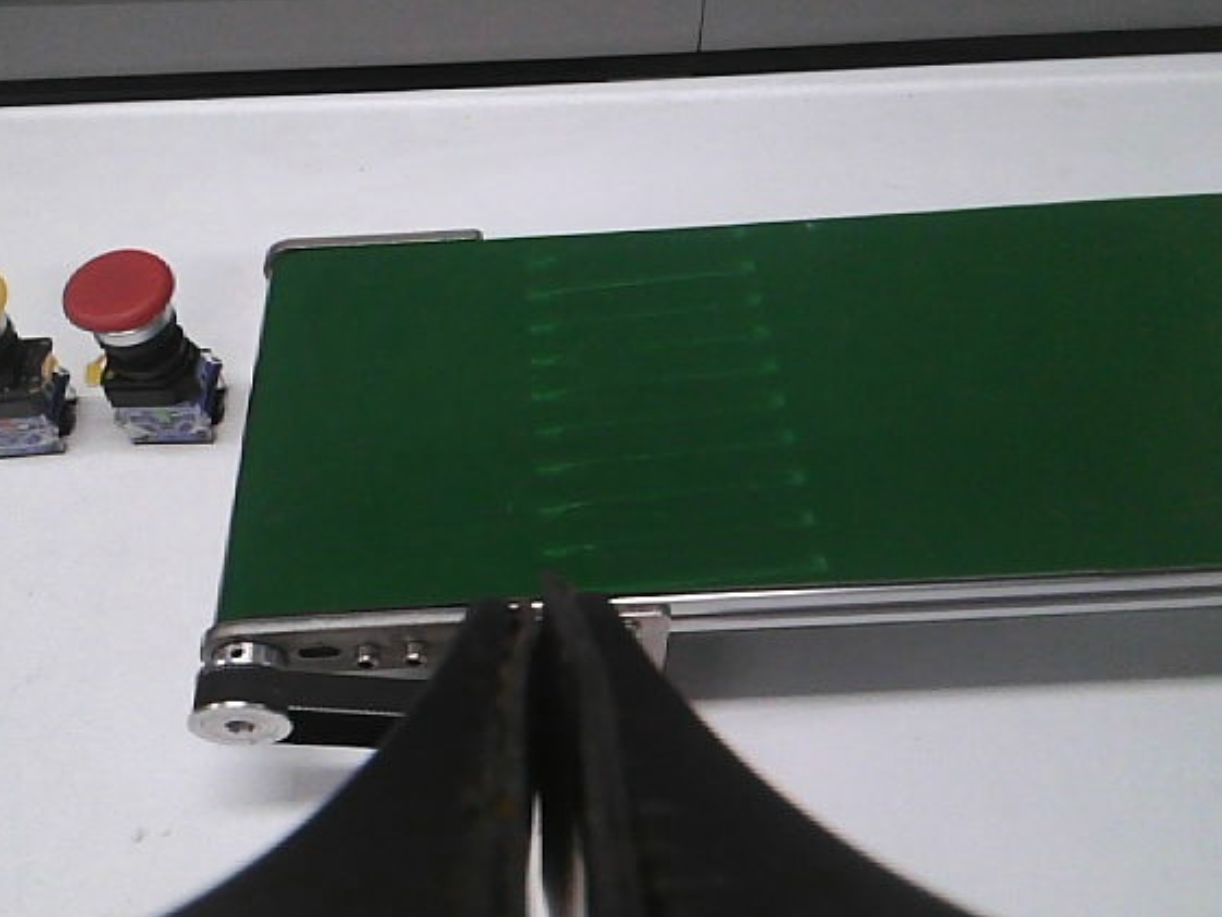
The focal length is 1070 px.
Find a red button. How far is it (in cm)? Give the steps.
Location: (118, 290)
Edge pixels: (64, 290), (173, 290)
Size in pixels = 173 - 64 = 109 px
Physical size ~ 3.8 cm
Depth = focal length * physical size / size in pixels = 1070 * 3.8 / 109 = 37.3 cm
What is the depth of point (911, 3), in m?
0.539
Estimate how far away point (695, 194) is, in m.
0.506
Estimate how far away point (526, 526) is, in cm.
31.8
